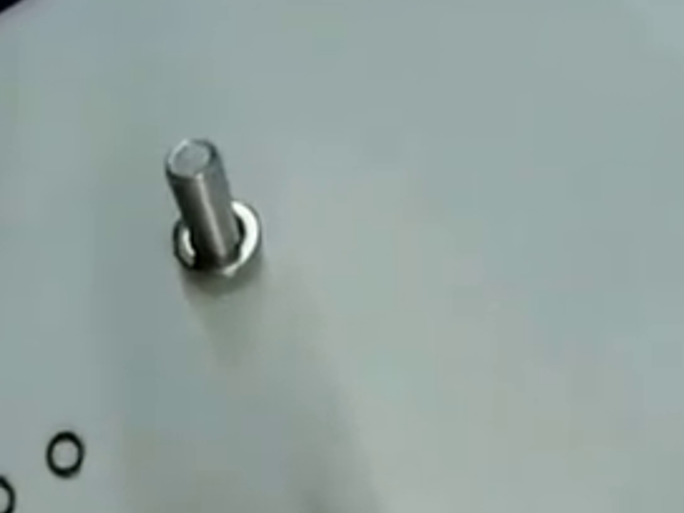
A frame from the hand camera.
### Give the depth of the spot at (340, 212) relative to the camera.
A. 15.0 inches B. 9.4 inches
B. 9.4 inches

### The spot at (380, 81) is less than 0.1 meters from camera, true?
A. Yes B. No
B. No

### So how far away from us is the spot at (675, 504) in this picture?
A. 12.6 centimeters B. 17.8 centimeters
B. 17.8 centimeters

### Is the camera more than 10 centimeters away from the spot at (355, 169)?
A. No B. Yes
B. Yes

